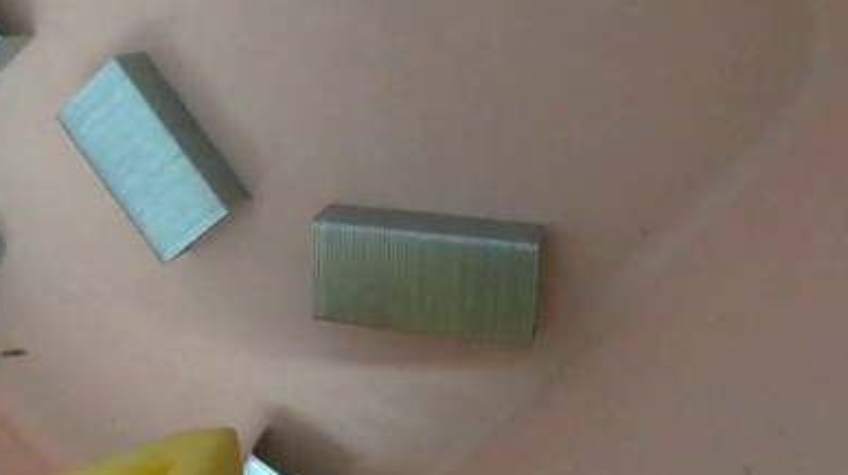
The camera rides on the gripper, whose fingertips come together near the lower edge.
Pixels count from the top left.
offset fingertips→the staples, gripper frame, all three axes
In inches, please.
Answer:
0.1 inches right, 0.8 inches up and 0.3 inches forward
